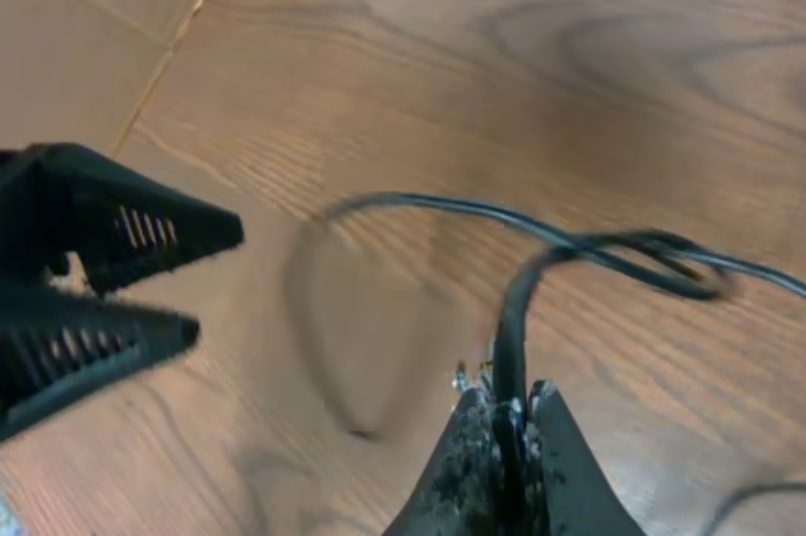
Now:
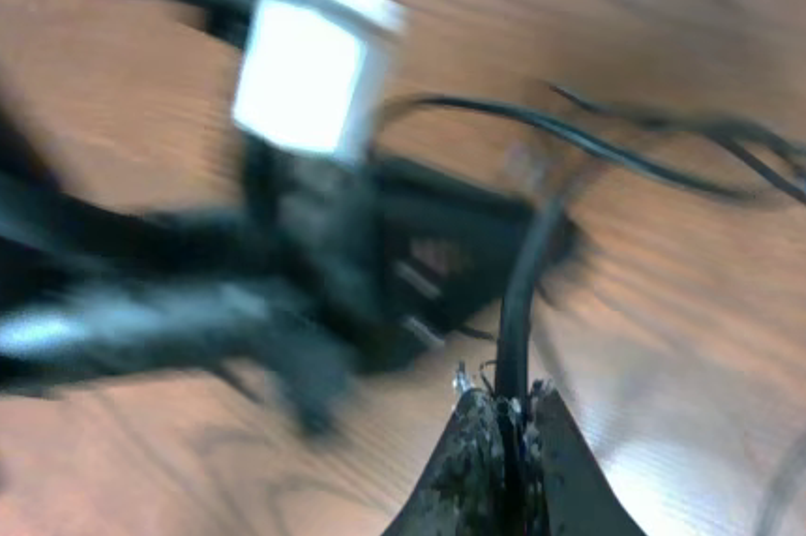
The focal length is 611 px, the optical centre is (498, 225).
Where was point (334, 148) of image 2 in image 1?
moved
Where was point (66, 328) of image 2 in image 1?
moved
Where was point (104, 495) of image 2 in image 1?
[145, 498]
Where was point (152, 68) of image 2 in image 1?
[250, 100]
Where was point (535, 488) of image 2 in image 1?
on the gripper
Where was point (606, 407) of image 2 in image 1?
[648, 488]
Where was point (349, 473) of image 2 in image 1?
[384, 514]
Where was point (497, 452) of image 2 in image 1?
on the gripper
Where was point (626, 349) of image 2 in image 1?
[675, 432]
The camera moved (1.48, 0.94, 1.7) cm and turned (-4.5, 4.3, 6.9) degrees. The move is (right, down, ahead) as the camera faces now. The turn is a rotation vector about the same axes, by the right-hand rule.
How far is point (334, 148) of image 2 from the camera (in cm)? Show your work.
Match in image 1: it moved, so can't triangulate
Depth by eye ~ 16.7 cm
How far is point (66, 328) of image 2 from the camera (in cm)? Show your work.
Match in image 1: it moved, so can't triangulate
Depth by eye ~ 17.8 cm
